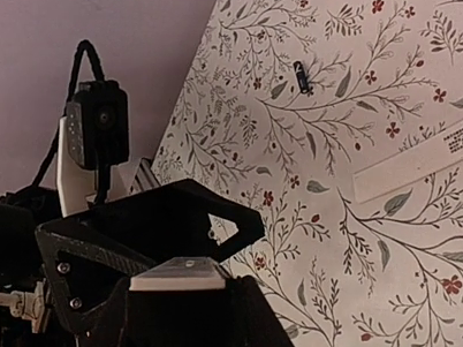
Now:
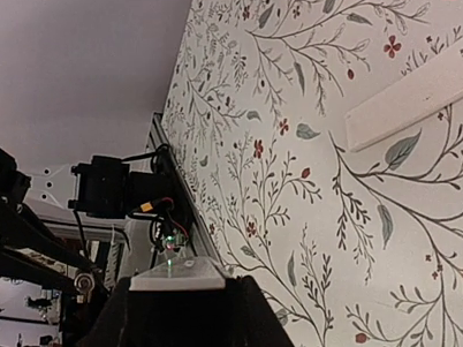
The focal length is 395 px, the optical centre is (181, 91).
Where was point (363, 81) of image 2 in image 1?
[368, 152]
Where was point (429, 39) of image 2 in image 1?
[421, 128]
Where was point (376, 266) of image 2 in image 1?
[377, 284]
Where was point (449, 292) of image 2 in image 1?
[433, 295]
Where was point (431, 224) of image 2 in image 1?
[418, 251]
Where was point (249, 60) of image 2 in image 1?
[259, 124]
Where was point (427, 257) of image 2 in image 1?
[416, 274]
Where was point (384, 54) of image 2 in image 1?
[386, 135]
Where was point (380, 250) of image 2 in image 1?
[380, 272]
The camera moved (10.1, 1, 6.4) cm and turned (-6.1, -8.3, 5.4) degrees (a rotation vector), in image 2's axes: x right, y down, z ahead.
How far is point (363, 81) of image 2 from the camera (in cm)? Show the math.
In image 1: (368, 152)
Lens distortion: too large to triangulate
Estimated depth ~ 24.6 cm
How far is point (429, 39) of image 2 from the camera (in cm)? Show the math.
In image 1: (421, 128)
Lens distortion: too large to triangulate
Estimated depth ~ 19.4 cm
